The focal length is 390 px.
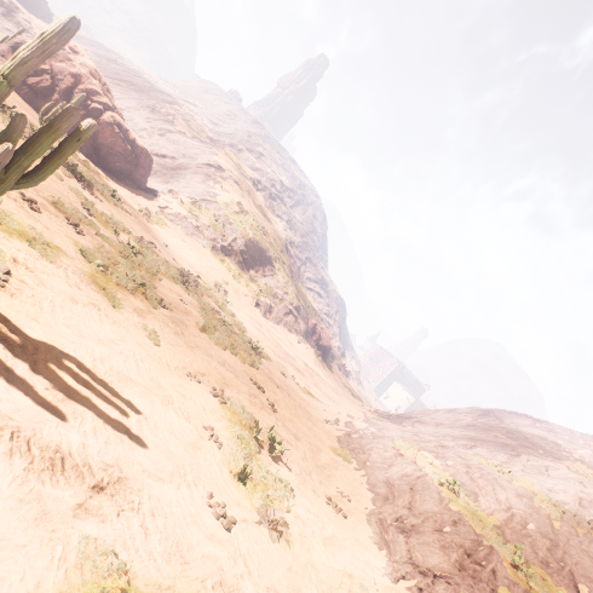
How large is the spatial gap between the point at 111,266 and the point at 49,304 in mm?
4745

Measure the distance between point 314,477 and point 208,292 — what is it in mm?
13031

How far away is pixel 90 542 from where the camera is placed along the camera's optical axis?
4.16 m

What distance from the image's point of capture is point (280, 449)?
35.0ft

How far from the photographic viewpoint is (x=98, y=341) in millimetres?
7692

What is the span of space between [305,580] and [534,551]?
10321mm

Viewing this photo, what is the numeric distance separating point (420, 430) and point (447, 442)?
6087mm

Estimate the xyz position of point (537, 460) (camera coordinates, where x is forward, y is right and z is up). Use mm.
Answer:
(22710, 13774, -9335)

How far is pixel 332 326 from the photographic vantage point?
6705cm

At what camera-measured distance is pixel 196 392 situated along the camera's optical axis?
974cm

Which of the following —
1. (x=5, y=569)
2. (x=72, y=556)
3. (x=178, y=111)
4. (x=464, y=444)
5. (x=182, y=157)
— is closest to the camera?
(x=5, y=569)

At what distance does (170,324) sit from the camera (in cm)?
1228

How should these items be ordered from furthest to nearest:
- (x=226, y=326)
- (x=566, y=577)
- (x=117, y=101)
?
(x=117, y=101) → (x=226, y=326) → (x=566, y=577)

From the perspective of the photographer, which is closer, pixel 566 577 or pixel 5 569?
pixel 5 569

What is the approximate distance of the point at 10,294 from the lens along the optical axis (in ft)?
21.4

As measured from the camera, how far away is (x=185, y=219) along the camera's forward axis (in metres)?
30.6

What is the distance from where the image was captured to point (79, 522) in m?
4.27

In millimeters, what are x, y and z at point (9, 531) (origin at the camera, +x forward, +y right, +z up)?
(3601, -2664, -2168)

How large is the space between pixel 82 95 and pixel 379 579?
21.0 metres

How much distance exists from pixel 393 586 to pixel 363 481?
5095 mm

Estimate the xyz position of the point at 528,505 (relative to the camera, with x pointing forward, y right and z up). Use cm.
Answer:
(1570, 911, -820)

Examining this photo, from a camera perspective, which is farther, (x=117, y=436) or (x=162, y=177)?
(x=162, y=177)
